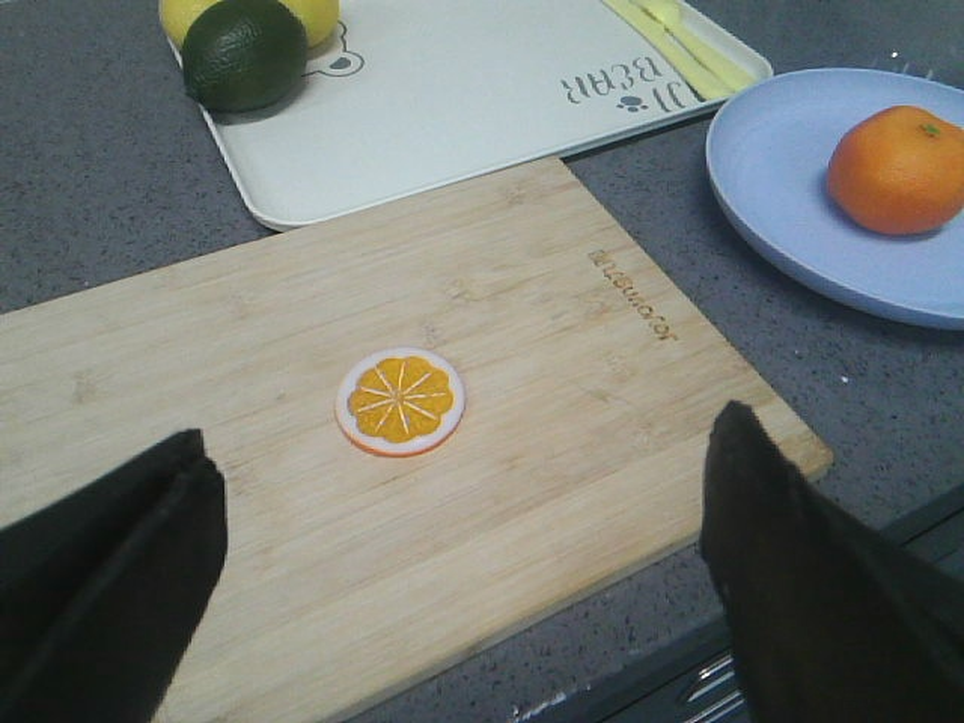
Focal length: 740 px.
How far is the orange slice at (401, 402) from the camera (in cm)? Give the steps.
True size ≈ 5.6 cm
Opposite edges: (336, 402), (464, 402)
Size in the image = 464 - 336 = 128 px
Depth = focal length × true size / size in the image = 740 × 5.6 / 128 = 32.4 cm
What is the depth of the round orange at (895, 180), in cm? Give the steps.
True size ≈ 7.0 cm
Opposite edges: (895, 106), (895, 234)
Size in the image = 234 - 106 = 128 px
Depth = focal length × true size / size in the image = 740 × 7.0 / 128 = 40.5 cm
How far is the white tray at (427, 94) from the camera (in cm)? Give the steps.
True size ≈ 32.4 cm
Opposite edges: (216, 141), (632, 30)
Size in the image = √((632 - 216)² + (141 - 30)²) = 431 px
Depth = focal length × true size / size in the image = 740 × 32.4 / 431 = 55.6 cm
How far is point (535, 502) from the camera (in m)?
0.302
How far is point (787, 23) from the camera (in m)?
0.595
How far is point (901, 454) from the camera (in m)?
0.331
